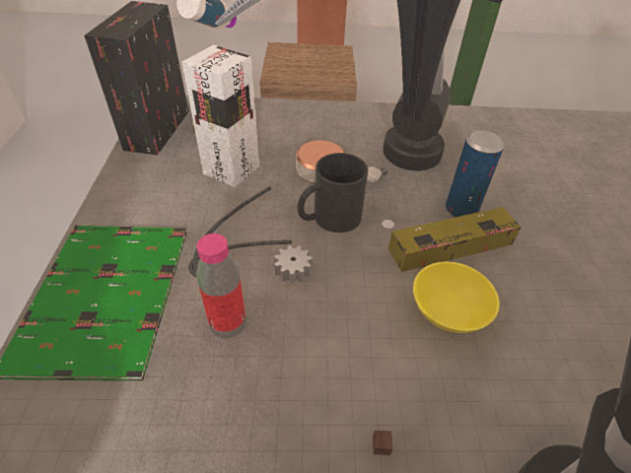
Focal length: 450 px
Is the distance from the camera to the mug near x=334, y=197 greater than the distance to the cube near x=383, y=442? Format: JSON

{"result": true}

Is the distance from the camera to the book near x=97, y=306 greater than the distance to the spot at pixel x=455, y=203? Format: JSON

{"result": false}

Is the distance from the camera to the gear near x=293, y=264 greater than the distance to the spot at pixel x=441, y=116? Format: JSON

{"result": false}

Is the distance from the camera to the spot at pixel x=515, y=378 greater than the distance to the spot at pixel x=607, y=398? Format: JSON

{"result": true}

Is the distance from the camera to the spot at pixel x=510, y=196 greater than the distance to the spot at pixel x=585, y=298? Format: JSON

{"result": true}

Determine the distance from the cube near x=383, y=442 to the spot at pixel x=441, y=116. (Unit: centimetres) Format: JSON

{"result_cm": 49.0}

